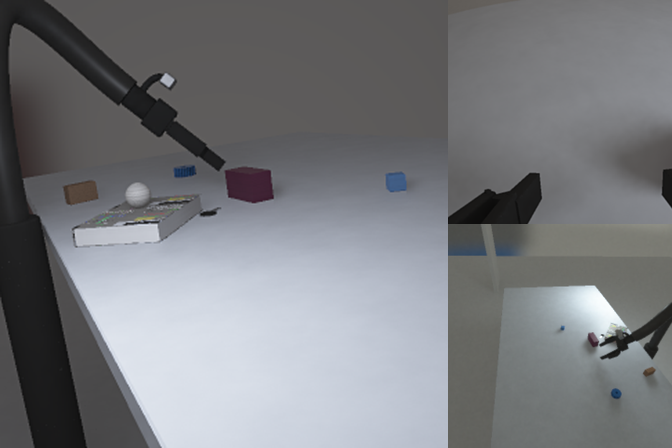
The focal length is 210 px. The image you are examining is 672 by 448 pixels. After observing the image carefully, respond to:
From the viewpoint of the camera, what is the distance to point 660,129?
0.246 m

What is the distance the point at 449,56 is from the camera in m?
0.399

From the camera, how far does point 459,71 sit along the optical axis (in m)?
0.358

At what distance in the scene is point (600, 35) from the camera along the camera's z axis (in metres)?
0.415

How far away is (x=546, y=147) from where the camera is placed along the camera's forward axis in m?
0.242

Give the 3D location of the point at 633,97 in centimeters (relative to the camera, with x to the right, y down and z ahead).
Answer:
(10.2, -2.0, 28.8)

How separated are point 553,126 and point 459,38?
35.5 centimetres

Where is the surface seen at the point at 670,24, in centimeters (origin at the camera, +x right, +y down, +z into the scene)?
(27.7, -22.6, 46.2)

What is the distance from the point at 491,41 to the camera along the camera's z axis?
1.384 feet

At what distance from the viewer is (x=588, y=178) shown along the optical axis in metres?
0.212

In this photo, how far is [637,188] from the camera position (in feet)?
0.652

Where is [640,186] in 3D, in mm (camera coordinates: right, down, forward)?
(79, 78, 200)

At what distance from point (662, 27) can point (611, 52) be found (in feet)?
0.638

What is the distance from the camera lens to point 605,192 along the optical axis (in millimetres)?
200

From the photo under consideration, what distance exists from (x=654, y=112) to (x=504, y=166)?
0.200m

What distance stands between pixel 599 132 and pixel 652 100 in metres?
0.095
